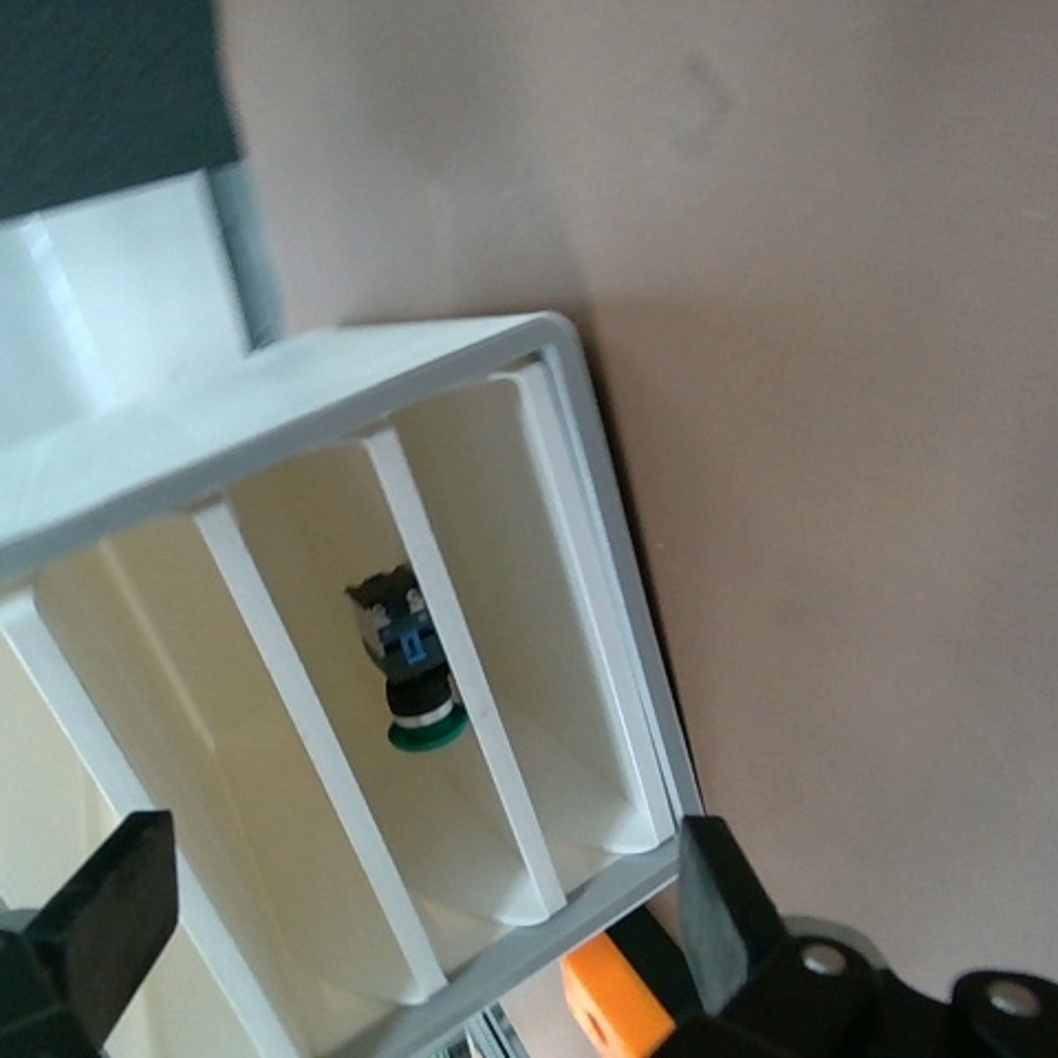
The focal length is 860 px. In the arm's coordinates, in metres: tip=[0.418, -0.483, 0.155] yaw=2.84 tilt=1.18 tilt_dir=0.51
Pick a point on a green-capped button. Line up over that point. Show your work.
Green-capped button: pixel (408, 666)
Spot straight below the gripper: (973, 533)
Error right in the picture ≈ -0.136 m
Error up in the picture ≈ -0.148 m
Picture right, in the arm's axes = (cos(yaw), sin(yaw)) = (cos(2.84), sin(2.84)) = (-0.955, 0.297)
Picture up, in the arm's axes = (-sin(yaw), cos(yaw)) = (-0.297, -0.955)
Move = error right × picture right + error up × picture up = -0.136 × (-0.955, 0.297) + (-0.148) × (-0.297, -0.955) = (0.174, 0.101) m
New position = tip + move = (0.418, -0.483) + (0.174, 0.101) = (0.592, -0.382) m
Distance to move = √(0.174² + 0.101²) = 0.201 m
Lined up before the move (within 0.02 m)? 0.201 ≥ 0.02, so no
